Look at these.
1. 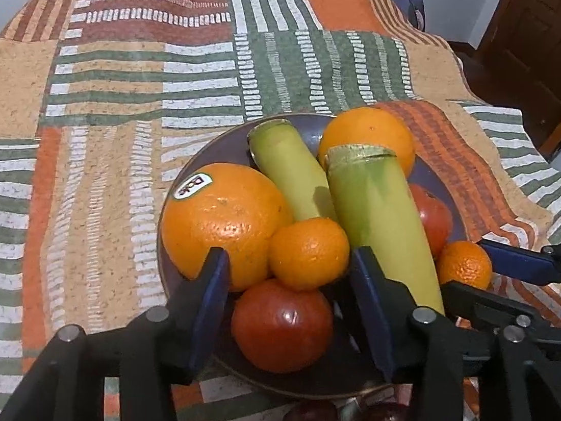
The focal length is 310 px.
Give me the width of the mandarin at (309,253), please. 0.034 metres
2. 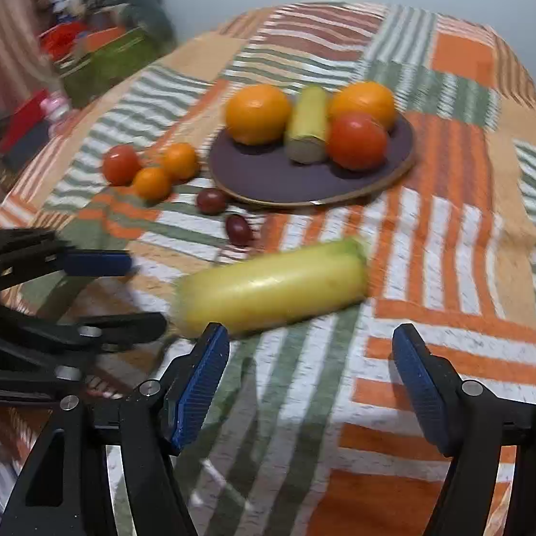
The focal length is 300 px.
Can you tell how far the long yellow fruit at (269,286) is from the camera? 0.146 metres
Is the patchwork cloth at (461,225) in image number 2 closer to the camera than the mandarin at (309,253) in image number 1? no
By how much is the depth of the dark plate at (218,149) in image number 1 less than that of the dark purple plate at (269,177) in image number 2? 0.033 metres
